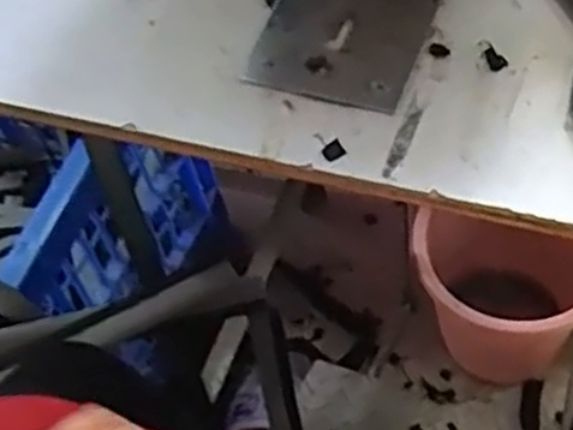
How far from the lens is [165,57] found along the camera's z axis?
0.515 metres

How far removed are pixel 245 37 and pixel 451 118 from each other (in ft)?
0.433

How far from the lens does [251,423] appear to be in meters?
1.041

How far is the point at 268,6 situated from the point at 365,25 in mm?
60

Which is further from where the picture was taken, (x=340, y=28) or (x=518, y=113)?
(x=340, y=28)

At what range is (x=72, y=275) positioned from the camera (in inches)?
35.39

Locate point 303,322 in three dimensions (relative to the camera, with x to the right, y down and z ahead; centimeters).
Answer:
(2.5, 14.2, 116.4)

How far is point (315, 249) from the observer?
1.206 m

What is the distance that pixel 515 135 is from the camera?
0.453 m

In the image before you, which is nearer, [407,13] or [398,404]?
[407,13]

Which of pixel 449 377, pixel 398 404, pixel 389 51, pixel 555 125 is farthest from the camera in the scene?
pixel 449 377

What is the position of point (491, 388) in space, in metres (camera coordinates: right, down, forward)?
(0.260, 0.221, 1.076)

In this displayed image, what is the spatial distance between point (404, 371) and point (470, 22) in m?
0.684

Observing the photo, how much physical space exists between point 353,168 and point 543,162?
100 mm

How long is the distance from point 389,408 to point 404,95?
491 millimetres

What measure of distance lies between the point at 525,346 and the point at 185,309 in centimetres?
40.9

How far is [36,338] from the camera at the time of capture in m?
0.731

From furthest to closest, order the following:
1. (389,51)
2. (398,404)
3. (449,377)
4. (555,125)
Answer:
1. (449,377)
2. (398,404)
3. (389,51)
4. (555,125)

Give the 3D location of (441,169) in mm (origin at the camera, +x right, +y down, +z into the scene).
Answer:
(80, -24, 445)

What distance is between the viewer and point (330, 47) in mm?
509

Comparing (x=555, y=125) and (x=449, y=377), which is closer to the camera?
(x=555, y=125)

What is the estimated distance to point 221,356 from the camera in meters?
1.035

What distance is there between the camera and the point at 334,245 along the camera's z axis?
1.217 metres
